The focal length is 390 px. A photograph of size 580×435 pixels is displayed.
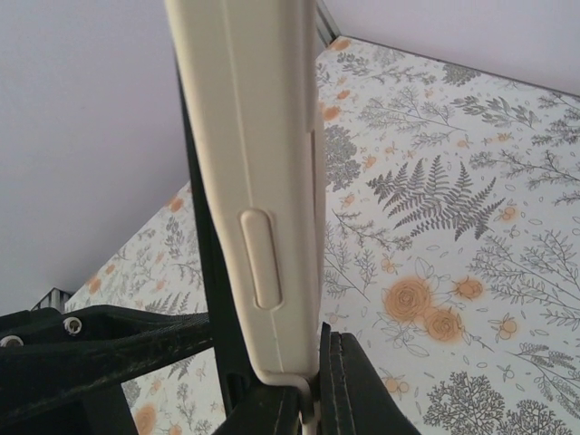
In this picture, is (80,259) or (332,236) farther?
(80,259)

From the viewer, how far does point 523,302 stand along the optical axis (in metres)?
0.301

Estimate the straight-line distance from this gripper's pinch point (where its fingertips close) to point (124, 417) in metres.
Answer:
0.099

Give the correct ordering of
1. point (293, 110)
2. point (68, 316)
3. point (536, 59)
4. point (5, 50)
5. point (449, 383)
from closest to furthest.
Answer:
point (293, 110)
point (68, 316)
point (449, 383)
point (536, 59)
point (5, 50)

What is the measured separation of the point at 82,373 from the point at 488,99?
0.470 metres

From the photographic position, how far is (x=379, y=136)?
19.73 inches

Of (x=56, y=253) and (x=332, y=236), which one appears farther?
(x=56, y=253)

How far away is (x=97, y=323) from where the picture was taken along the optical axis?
14.1cm

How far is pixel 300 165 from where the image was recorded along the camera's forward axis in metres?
0.051

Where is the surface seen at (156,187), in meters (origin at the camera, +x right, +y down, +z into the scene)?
(-0.255, -0.058, 0.758)

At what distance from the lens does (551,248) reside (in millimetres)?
311

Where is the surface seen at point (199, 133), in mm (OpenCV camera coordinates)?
(-11, -10, 49)

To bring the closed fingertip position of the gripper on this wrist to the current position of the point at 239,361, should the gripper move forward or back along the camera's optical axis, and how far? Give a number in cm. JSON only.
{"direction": "back", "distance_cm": 1.8}

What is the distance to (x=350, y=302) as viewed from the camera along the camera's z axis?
39.1 centimetres

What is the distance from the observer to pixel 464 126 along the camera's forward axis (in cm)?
43.2

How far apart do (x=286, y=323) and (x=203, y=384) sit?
42.3cm

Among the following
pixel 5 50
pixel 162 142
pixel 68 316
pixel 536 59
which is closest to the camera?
pixel 68 316

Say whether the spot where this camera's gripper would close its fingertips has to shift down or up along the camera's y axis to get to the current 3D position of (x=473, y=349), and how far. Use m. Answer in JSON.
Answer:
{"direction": "down", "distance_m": 0.071}

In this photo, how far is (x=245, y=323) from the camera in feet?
0.215

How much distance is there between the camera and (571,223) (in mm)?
312

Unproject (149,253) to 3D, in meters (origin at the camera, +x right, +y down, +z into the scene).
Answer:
(-0.232, 0.060, 0.657)

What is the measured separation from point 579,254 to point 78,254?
0.788 meters

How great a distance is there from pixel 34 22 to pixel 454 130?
23.06 inches

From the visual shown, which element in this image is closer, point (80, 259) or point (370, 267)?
point (370, 267)

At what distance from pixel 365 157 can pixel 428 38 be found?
18.9 centimetres

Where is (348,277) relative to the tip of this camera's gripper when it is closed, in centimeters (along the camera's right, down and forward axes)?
(5.6, 2.9, 31.4)

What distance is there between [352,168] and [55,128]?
48.0 cm
